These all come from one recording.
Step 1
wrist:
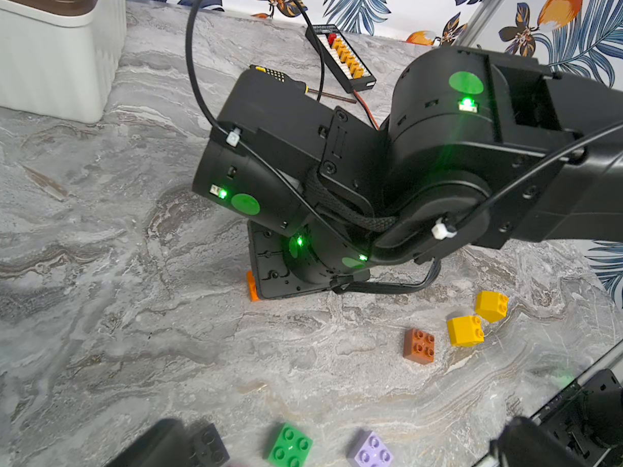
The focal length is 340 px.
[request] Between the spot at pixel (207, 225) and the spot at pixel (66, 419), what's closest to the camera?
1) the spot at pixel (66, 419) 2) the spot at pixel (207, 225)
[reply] 1) the spot at pixel (66, 419)
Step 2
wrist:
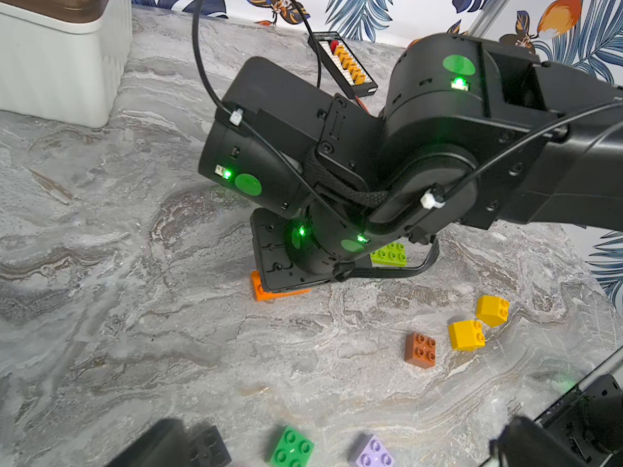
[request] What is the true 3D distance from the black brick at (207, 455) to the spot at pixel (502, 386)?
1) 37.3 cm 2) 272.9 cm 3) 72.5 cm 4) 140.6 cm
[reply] 1) 37.3 cm
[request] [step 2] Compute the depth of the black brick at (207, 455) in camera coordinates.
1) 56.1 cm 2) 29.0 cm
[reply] 2) 29.0 cm
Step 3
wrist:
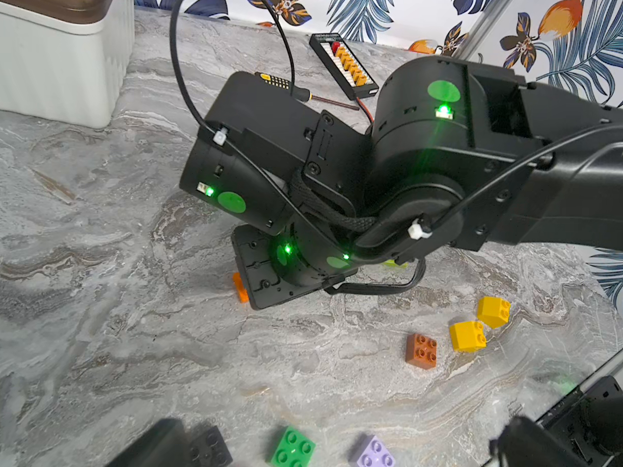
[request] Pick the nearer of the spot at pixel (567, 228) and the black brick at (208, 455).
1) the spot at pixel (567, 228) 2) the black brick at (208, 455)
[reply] 1) the spot at pixel (567, 228)
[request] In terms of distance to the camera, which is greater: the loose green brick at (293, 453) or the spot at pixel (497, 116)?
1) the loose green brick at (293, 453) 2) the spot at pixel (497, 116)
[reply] 1) the loose green brick at (293, 453)
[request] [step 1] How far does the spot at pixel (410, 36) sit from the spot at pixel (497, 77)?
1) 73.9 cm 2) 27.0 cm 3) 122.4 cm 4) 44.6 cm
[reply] 1) 73.9 cm
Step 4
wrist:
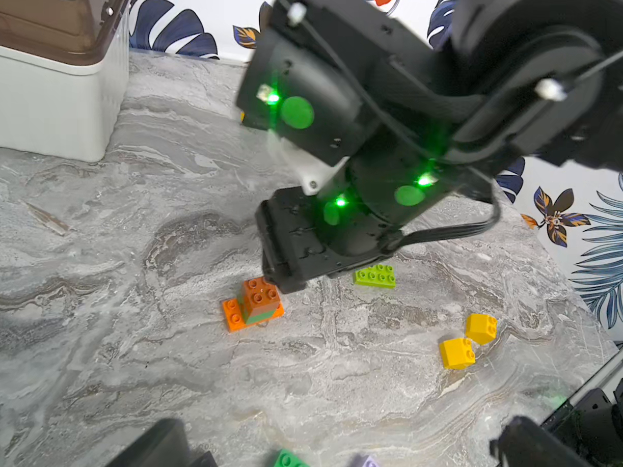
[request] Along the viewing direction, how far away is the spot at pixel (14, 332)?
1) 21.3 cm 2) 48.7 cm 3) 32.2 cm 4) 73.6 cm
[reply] 3) 32.2 cm
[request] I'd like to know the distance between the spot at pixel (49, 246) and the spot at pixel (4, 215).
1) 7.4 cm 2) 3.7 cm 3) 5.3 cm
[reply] 3) 5.3 cm
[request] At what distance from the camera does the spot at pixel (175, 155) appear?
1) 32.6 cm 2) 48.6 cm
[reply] 2) 48.6 cm
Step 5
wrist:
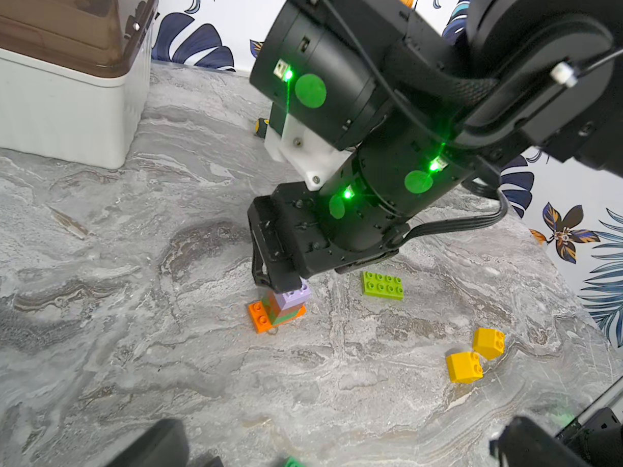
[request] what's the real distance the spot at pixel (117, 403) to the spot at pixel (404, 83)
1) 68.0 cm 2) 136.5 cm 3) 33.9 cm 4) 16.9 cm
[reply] 3) 33.9 cm
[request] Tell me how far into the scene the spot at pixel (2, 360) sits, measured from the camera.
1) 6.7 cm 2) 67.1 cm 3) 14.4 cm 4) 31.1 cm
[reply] 4) 31.1 cm
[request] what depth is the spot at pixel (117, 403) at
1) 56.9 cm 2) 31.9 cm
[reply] 2) 31.9 cm
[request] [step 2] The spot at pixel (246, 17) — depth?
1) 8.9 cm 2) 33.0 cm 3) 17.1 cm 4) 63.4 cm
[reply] 4) 63.4 cm
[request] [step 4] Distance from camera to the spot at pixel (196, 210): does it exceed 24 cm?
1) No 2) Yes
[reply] 2) Yes
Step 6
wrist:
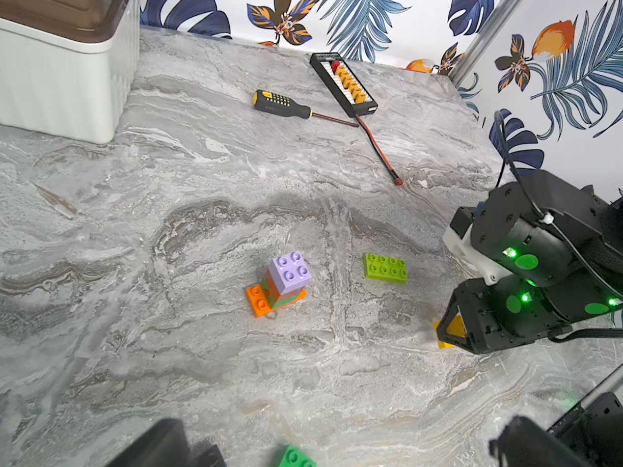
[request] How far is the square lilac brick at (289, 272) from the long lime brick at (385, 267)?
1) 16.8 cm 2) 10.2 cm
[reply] 1) 16.8 cm
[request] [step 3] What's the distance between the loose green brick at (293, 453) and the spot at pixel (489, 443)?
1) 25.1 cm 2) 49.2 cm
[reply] 1) 25.1 cm
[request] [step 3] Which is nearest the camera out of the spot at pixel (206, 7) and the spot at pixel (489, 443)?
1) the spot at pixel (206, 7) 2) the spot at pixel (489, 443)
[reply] 2) the spot at pixel (489, 443)
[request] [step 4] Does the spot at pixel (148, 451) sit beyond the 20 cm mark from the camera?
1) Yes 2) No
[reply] 2) No
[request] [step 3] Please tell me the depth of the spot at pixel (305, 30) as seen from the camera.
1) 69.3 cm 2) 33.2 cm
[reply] 1) 69.3 cm
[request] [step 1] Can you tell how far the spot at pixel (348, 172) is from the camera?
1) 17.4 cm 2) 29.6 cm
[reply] 1) 17.4 cm
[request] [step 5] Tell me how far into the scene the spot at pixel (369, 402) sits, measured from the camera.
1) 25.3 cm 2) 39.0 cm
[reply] 2) 39.0 cm
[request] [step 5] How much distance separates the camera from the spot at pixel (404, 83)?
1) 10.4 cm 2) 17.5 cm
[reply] 2) 17.5 cm
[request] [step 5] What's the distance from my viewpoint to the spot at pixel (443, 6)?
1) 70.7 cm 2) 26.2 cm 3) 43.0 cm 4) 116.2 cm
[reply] 1) 70.7 cm
